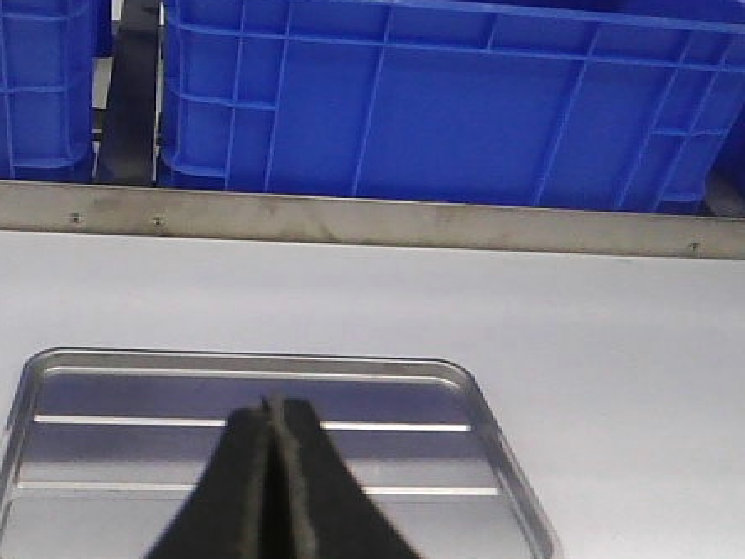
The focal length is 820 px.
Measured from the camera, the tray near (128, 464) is 37.4 cm away.
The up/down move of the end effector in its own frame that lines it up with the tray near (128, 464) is 15.5 cm down.
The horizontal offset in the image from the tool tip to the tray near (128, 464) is 6.2 cm to the left.
